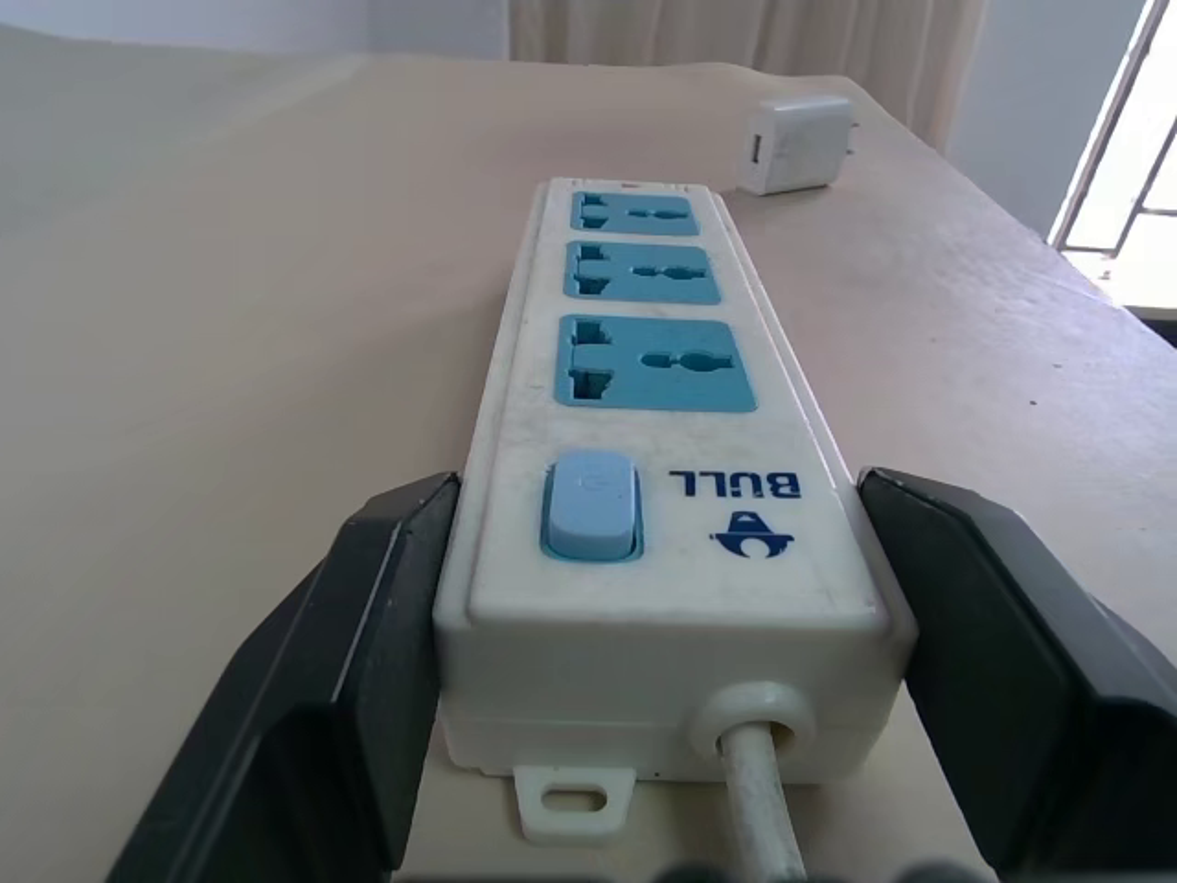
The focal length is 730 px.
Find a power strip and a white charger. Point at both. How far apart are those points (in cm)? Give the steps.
Power strip: pixel (668, 578), depth ≈ 8.7 cm
White charger: pixel (799, 138), depth ≈ 30.6 cm
Difference across the image ≈ 16.6 cm
Depth difference = 30.6 - 8.7 = 21.9 cm
Total distance = sqrt(difference across the image^2 + depth difference^2) = sqrt(16.6^2 + 21.9^2) = 27.5 cm
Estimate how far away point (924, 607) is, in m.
0.084
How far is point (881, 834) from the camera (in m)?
0.094
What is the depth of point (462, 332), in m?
0.205
